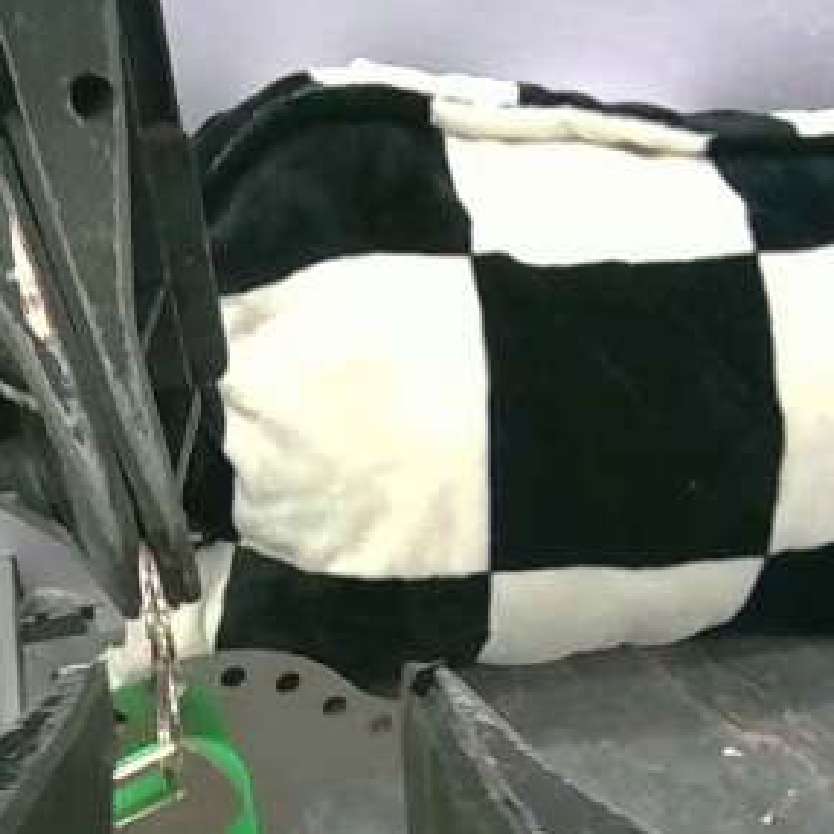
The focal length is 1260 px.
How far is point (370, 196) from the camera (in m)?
0.608
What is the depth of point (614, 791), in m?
0.672
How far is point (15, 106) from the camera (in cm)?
19.5
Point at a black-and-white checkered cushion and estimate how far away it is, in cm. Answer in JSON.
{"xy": [725, 370], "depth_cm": 61.5}
